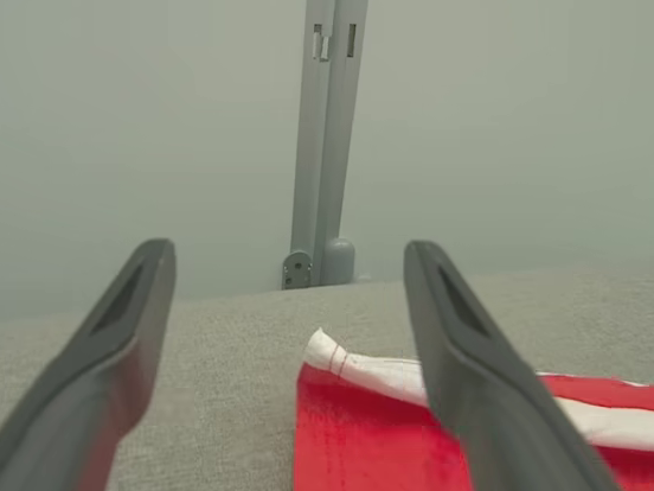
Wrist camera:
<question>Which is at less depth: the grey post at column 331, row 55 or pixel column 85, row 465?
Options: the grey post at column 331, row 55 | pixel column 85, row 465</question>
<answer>pixel column 85, row 465</answer>
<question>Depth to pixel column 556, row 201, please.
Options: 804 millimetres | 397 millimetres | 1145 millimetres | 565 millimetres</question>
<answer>804 millimetres</answer>
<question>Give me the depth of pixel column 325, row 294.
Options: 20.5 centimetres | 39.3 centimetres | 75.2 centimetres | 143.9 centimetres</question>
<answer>39.3 centimetres</answer>
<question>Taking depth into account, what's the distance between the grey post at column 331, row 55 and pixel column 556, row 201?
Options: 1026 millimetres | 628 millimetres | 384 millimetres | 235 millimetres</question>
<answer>384 millimetres</answer>
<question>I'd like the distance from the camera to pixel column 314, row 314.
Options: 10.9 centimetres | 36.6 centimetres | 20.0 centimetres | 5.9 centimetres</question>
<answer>36.6 centimetres</answer>
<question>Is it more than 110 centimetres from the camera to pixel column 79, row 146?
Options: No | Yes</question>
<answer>No</answer>
